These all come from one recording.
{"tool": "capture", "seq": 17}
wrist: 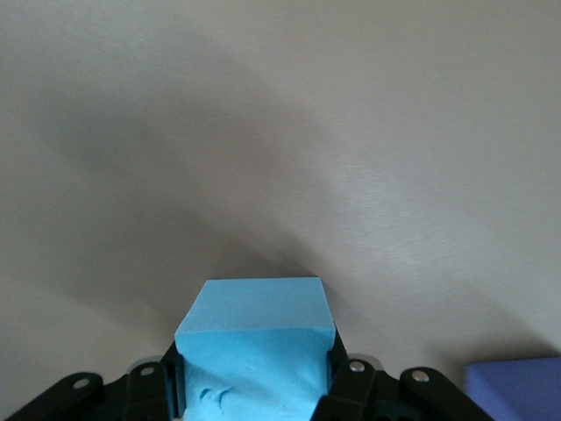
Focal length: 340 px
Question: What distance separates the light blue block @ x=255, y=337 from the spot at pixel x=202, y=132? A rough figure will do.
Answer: Approximately 10 centimeters

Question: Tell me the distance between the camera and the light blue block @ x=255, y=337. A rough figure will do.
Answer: Approximately 12 centimeters

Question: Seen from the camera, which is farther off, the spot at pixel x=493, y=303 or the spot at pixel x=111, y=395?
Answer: The spot at pixel x=493, y=303

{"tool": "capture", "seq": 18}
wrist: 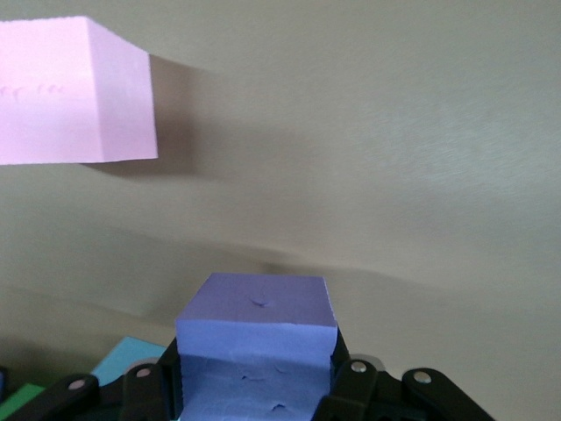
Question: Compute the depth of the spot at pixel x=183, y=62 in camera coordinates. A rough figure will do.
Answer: Approximately 20 centimeters

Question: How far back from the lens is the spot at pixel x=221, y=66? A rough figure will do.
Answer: Approximately 20 centimeters

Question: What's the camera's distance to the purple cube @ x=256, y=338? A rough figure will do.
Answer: Approximately 12 centimeters

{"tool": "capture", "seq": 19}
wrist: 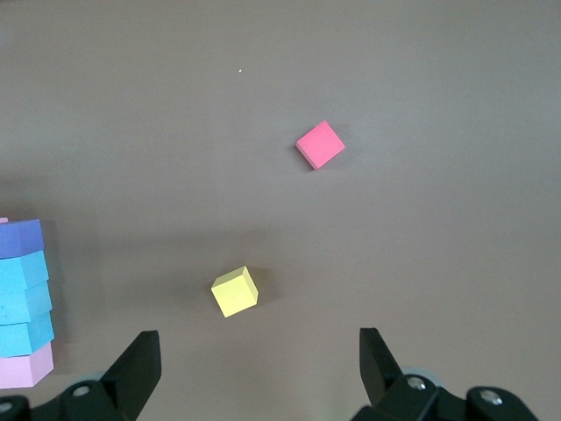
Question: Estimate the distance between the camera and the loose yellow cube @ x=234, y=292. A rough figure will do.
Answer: Approximately 60 centimeters

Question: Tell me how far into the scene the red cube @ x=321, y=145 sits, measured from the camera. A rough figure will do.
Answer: Approximately 58 centimeters

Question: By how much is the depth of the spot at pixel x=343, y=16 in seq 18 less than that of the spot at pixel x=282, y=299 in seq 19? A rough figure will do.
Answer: 47 centimeters

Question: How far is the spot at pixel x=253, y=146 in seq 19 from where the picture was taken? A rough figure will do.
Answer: Approximately 63 centimeters

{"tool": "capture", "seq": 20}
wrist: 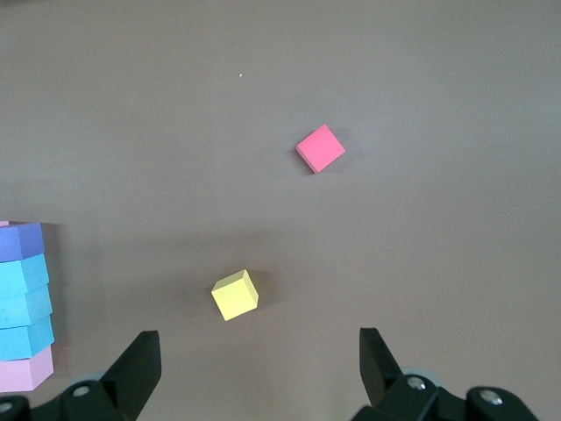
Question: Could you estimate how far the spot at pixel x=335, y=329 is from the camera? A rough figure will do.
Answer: Approximately 66 centimeters

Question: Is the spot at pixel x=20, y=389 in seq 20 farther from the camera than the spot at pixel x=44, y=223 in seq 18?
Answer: Yes

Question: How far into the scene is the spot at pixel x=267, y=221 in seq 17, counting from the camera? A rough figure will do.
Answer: Approximately 17 centimeters

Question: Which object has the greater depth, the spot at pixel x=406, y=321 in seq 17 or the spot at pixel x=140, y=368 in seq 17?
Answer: The spot at pixel x=406, y=321 in seq 17

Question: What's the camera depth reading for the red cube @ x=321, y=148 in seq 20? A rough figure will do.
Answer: Approximately 58 centimeters

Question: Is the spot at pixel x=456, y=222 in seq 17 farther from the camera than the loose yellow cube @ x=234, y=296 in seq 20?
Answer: No

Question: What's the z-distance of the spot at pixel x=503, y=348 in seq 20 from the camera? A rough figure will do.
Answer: Approximately 67 centimeters

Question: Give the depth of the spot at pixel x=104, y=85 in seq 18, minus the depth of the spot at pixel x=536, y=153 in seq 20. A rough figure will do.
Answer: -47 centimeters

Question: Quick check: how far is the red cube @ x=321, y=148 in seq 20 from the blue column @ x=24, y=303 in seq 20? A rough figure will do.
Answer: Approximately 59 centimeters

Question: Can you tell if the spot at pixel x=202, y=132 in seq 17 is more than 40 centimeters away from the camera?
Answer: No

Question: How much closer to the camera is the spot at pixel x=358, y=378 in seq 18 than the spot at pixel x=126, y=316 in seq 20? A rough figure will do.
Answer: 56 centimeters

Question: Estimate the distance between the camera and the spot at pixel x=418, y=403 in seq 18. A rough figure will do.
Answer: Approximately 10 centimeters

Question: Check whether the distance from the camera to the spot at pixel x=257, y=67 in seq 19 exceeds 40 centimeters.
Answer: Yes

